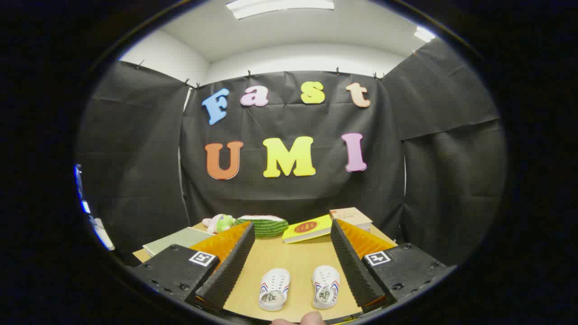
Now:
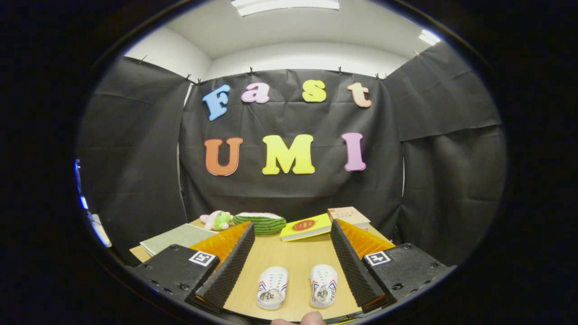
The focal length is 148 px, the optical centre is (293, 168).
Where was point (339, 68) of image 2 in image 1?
[337, 69]
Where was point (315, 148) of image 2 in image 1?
[315, 150]
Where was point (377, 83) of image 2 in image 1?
[375, 83]
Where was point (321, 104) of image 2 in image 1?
[320, 105]
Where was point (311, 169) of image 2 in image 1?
[312, 171]
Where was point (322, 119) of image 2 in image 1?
[321, 120]
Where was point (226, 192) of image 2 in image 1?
[228, 195]
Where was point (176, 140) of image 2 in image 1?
[177, 145]
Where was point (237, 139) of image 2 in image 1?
[237, 143]
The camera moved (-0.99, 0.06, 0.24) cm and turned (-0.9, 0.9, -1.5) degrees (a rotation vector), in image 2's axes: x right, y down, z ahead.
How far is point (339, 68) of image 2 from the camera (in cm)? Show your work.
In image 1: (337, 69)
Lens distortion: too large to triangulate
Depth by eye ≈ 106.2 cm
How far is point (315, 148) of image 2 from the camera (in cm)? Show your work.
In image 1: (315, 150)
Lens distortion: small
With the camera's turn undone = (315, 150) rotated by (0.9, -0.9, 1.5) degrees = (313, 148)
Parallax in x = 313 − 315 = -2 px, too small to triangulate
Depth by eye ≈ 102.7 cm
